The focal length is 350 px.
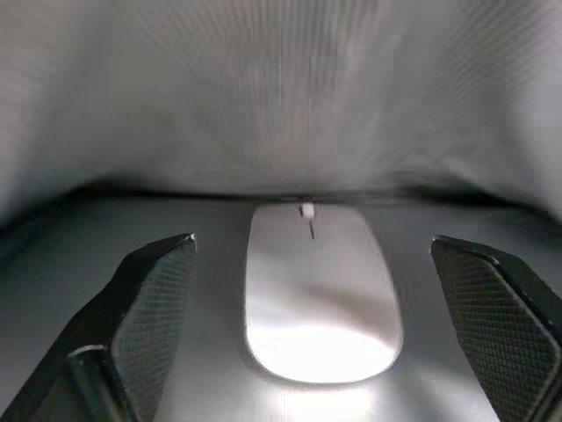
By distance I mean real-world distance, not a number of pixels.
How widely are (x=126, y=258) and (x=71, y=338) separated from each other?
0.072 feet

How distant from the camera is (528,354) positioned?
63 millimetres

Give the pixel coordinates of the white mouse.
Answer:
(320,303)

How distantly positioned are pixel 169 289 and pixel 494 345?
0.235 feet

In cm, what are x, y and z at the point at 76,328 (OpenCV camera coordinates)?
(-3.6, 2.1, 5.9)

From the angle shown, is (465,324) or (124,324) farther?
(465,324)

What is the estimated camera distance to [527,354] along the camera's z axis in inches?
2.49

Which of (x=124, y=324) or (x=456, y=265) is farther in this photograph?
(x=456, y=265)

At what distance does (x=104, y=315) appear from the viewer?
0.061 meters

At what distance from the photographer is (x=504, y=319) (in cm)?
6.9

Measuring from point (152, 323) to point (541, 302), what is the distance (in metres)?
0.075

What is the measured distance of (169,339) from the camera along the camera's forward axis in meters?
0.077

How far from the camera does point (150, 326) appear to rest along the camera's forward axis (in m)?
0.068

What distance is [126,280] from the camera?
0.069 metres

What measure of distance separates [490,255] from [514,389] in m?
0.027

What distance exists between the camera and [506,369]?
6.8 cm

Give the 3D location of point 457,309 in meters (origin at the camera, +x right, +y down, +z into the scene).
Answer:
(0.045, 0.025, 0.087)
